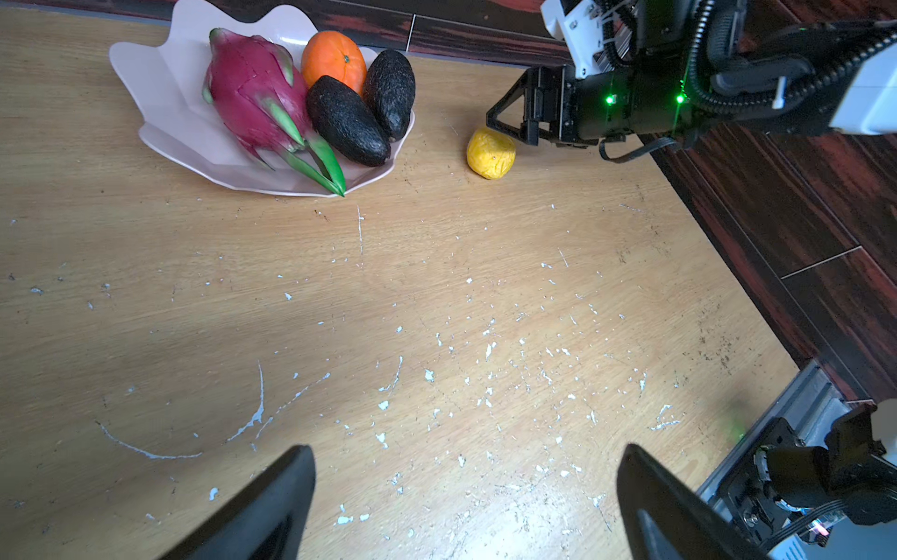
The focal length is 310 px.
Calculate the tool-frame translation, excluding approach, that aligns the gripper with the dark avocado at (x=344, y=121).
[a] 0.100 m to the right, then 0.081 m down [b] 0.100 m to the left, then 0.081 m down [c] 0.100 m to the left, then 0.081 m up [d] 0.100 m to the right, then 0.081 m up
[c] 0.100 m to the left, then 0.081 m up
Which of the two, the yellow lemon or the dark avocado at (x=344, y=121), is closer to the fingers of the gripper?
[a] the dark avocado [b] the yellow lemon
[a] the dark avocado
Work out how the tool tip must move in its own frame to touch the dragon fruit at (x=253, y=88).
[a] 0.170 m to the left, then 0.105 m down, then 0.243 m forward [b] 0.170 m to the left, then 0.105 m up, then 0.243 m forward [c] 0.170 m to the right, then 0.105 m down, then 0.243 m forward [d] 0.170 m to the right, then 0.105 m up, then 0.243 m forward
[b] 0.170 m to the left, then 0.105 m up, then 0.243 m forward
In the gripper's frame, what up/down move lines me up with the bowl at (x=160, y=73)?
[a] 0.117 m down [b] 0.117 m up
[b] 0.117 m up
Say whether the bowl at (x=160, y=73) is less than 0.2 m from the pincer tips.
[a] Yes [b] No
[b] No
